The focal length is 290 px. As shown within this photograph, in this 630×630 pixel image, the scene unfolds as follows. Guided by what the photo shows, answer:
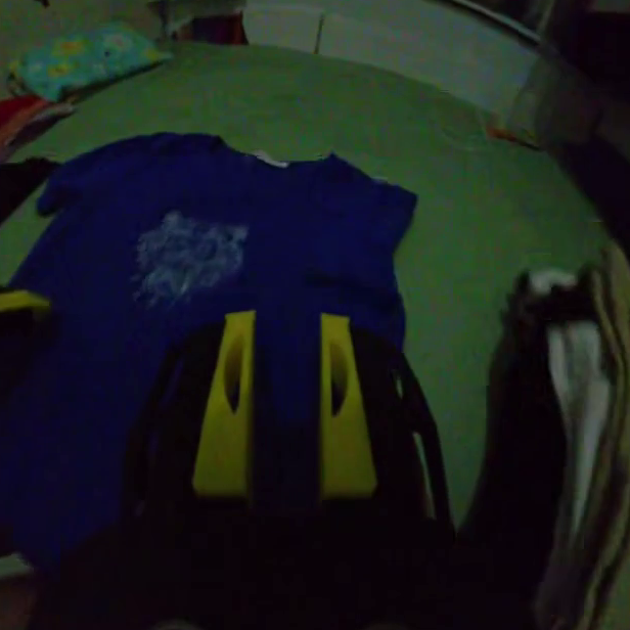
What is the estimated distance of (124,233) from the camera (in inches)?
11.25

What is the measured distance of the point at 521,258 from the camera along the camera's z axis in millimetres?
385

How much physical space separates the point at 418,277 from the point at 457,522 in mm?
253

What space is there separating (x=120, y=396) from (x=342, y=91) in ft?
2.813

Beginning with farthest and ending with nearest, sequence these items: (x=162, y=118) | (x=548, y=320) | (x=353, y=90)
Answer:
(x=353, y=90) > (x=162, y=118) > (x=548, y=320)

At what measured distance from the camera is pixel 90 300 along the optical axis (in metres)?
0.240

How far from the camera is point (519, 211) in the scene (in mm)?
465

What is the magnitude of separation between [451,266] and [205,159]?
0.376 m

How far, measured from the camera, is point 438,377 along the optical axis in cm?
26.1

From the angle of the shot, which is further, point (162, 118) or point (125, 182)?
point (162, 118)

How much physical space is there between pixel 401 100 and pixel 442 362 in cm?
81.5

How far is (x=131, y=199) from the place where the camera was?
313 millimetres

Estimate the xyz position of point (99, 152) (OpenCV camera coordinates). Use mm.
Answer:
(-345, -272, 347)

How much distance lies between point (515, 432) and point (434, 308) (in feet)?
0.499

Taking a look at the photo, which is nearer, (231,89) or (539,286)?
(539,286)

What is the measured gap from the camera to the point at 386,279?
0.993 feet

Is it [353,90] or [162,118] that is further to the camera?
[353,90]

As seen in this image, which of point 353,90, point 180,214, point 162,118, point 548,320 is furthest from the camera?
point 353,90

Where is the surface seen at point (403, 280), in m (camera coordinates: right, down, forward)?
(0.098, -0.038, 0.312)

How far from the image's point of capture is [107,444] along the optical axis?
0.183 meters

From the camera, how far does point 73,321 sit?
0.740 feet

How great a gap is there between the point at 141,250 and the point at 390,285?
27.3 cm

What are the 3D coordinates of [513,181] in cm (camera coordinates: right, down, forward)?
(46.4, -30.9, 54.3)
